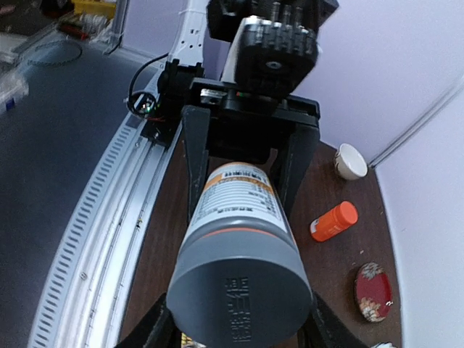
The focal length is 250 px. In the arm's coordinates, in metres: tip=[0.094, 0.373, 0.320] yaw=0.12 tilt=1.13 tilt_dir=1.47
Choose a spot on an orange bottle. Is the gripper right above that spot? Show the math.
Orange bottle: at (342, 217)
Going straight down, the gripper lands at: (239, 303)
Error right in the picture ≈ 0.322 m
Error up in the picture ≈ 0.196 m
Picture right, in the arm's axes = (cos(yaw), sin(yaw)) = (cos(0.12), sin(0.12)) = (0.993, 0.120)
Picture up, in the arm's axes = (-sin(yaw), cos(yaw)) = (-0.120, 0.993)
Move = error right · picture right + error up · picture up = 0.322 · (0.993, 0.120) + 0.196 · (-0.120, 0.993) = (0.296, 0.233) m
New position = tip + move = (0.094, 0.373) + (0.296, 0.233) = (0.390, 0.606) m
Distance to move = √(0.296² + 0.233²) = 0.377 m
Lined up (within 0.02 m)? 0.377 ≥ 0.02, so no
